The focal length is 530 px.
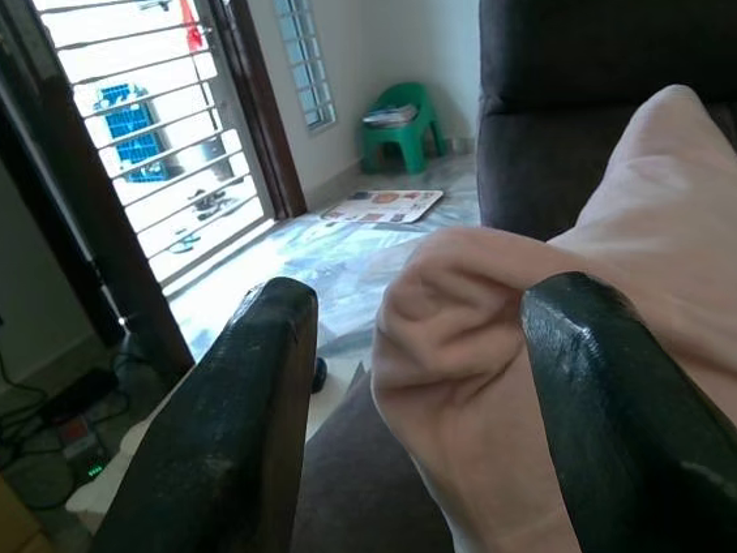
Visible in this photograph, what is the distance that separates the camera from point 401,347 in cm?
20.4

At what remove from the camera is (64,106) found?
33.71 inches

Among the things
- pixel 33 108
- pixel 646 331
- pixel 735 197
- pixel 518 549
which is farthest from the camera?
pixel 33 108

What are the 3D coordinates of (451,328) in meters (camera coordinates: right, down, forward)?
(0.031, 0.019, 0.199)

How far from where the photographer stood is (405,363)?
20.5cm

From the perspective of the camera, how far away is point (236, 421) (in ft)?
0.201

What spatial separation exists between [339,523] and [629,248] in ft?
0.838

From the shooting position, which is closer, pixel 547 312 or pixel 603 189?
pixel 547 312

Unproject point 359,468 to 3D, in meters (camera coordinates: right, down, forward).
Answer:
(-0.007, 0.144, 0.398)

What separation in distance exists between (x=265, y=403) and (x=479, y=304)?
0.145 m

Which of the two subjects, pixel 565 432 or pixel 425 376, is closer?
pixel 565 432

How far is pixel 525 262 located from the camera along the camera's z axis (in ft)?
0.663

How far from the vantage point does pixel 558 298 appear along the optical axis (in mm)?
88

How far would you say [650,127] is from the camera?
0.410 m

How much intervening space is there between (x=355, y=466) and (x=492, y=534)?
0.699 ft

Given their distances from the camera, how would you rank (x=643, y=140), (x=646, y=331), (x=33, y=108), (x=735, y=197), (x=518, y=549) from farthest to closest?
(x=33, y=108)
(x=643, y=140)
(x=735, y=197)
(x=518, y=549)
(x=646, y=331)

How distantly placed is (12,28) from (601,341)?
101.0 centimetres

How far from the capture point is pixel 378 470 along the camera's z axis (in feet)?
1.289

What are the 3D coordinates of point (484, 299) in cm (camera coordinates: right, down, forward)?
(4.4, 0.9, 19.7)

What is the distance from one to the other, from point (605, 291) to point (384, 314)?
13.0cm

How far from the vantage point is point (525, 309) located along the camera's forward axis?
10.6 cm

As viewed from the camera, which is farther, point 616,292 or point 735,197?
point 735,197

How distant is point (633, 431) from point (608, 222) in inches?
11.01
